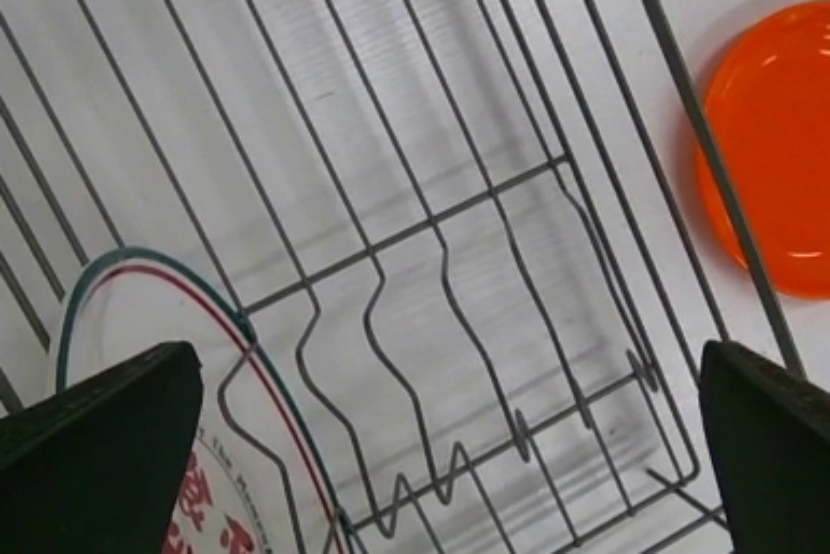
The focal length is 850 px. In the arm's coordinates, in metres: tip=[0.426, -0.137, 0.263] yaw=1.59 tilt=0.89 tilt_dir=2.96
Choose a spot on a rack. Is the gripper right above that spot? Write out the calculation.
Rack: pixel (277, 31)
Going straight down, the gripper lands at: (338, 290)
Offset right in the picture ≈ -0.026 m
Offset up in the picture ≈ 0.116 m
Picture right, in the arm's axes = (cos(yaw), sin(yaw)) = (cos(1.59), sin(1.59)) = (-0.019, 1.000)
Picture up, in the arm's axes = (-sin(yaw), cos(yaw)) = (-1.000, -0.019)
Move = offset right × picture right + offset up × picture up = -0.026 × (-0.019, 1.000) + 0.116 × (-1.000, -0.019) = (-0.116, -0.028) m
New position = tip + move = (0.426, -0.137) + (-0.116, -0.028) = (0.310, -0.165) m
Length of the move = √((-0.116)² + (-0.028)²) = 0.119 m
Lined up (within 0.02 m)? 0.119 ≥ 0.02, so no
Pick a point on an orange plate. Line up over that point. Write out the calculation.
Orange plate: pixel (826, 106)
Going straight down, the gripper lands at: (338, 290)
Offset right in the picture ≈ 0.252 m
Offset up in the picture ≈ 0.090 m
Picture right, in the arm's axes = (cos(yaw), sin(yaw)) = (cos(1.59), sin(1.59)) = (-0.019, 1.000)
Picture up, in the arm's axes = (-sin(yaw), cos(yaw)) = (-1.000, -0.019)
Move = offset right × picture right + offset up × picture up = 0.252 × (-0.019, 1.000) + 0.090 × (-1.000, -0.019) = (-0.095, 0.250) m
New position = tip + move = (0.426, -0.137) + (-0.095, 0.250) = (0.331, 0.113) m
Length of the move = √((-0.095)² + 0.250²) = 0.267 m
Lined up to begin with (within 0.02 m)? 0.267 ≥ 0.02, so no
